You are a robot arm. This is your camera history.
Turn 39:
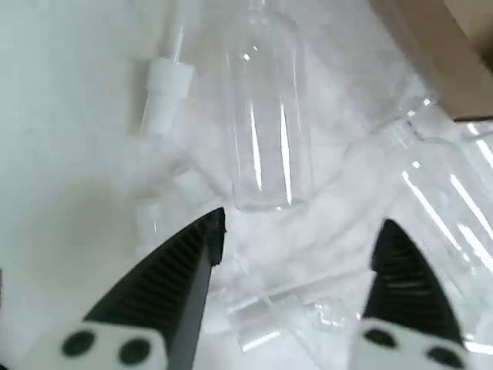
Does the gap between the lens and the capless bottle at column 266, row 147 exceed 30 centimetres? no
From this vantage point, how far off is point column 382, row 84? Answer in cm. 20.0 centimetres
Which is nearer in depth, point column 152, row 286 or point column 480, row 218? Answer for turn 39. point column 152, row 286
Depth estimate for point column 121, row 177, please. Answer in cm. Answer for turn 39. 20.2 centimetres
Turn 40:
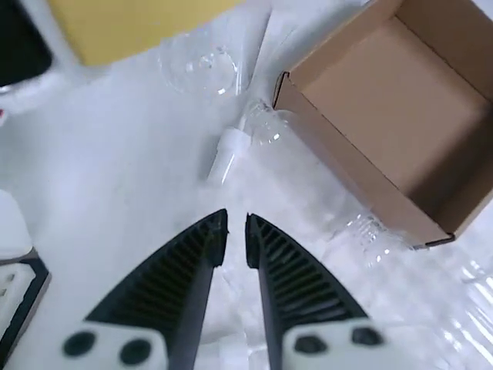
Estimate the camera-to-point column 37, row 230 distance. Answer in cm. 24.7 centimetres
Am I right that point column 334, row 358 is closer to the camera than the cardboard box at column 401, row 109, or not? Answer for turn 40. yes
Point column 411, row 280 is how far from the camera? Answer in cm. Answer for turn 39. 9.6 centimetres
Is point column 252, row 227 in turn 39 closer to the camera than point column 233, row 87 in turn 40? yes
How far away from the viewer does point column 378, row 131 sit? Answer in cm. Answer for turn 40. 30.0 centimetres
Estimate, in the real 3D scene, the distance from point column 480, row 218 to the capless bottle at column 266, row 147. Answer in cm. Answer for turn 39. 13.6 centimetres
